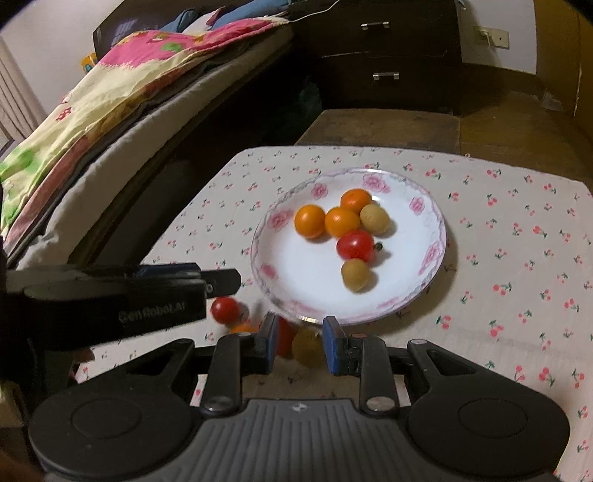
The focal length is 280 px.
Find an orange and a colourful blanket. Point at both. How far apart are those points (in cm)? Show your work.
Orange: pixel (310, 218), depth ≈ 27.8 cm
Colourful blanket: pixel (145, 62), depth ≈ 50.4 cm
Offset in the image plane ≈ 62.8 cm
Depth offset = 50.4 - 27.8 = 22.6 cm
Distance = √(offset in the image plane² + depth offset²) = √(62.8² + 22.6²) = 66.7 cm
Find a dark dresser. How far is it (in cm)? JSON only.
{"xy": [394, 54], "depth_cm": 71.2}
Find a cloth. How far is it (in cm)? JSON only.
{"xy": [507, 301], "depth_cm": 19.2}
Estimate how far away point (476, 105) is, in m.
0.831
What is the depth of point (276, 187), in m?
0.386
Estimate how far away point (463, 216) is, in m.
0.259
